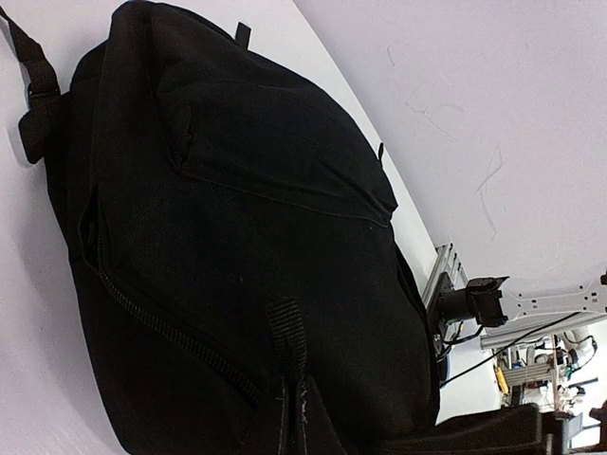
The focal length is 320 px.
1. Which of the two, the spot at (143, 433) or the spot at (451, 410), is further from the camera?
the spot at (451, 410)
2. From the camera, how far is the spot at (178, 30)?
20.1 cm
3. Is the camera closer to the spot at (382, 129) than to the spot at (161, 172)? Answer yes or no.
no
